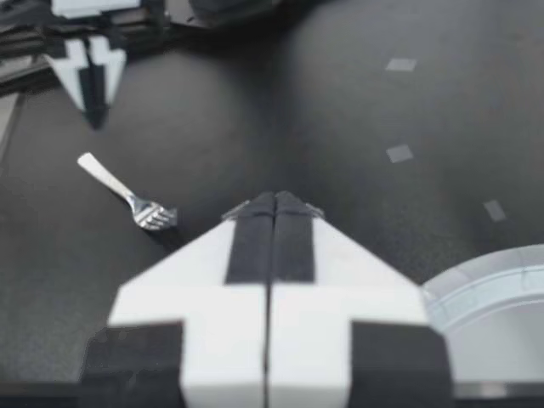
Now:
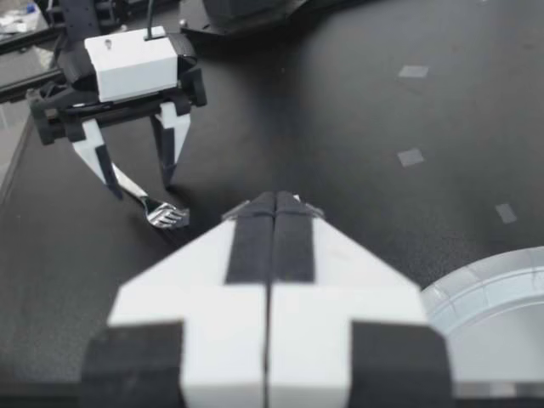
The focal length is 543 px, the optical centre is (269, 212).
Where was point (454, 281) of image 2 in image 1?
[444, 282]
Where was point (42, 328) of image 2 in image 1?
[30, 334]
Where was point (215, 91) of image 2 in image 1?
[201, 86]
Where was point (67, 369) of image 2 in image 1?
[56, 375]
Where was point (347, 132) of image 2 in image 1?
[335, 128]
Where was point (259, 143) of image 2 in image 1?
[247, 140]
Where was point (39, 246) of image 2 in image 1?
[25, 249]
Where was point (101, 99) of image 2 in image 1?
moved
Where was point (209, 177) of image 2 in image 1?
[196, 175]
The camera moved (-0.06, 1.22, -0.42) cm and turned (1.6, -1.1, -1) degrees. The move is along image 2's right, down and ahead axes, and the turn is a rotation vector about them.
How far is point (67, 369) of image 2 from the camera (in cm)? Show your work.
Match in image 1: (56, 375)
Lens distortion: small
With the camera's turn undone = (56, 375) rotated by (-1.6, 1.1, 1) degrees = (63, 387)
Disparity in y = 387 - 369 = 18 px
Pixels from centre = 387 - 212 = 175 px
Depth = (focal length × move down - pixels from centre × move ahead) / disparity = (543 × 1.22 - 175 × (-0.42)) / 18 = (662.46 - (-73.5)) / 18 = 735.96 / 18 = 40.9 cm
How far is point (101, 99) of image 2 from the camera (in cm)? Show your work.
Match in image 1: it moved, so can't triangulate
Depth ≈ 40.0 cm
